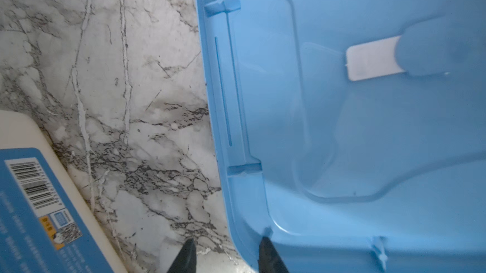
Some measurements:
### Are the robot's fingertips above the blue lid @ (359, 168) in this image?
No.

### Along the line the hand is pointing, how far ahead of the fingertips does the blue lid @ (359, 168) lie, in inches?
Roughly 1.3 in.

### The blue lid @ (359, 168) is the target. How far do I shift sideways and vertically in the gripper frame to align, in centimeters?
You'd move 8.5 cm to the right and 2.3 cm up.

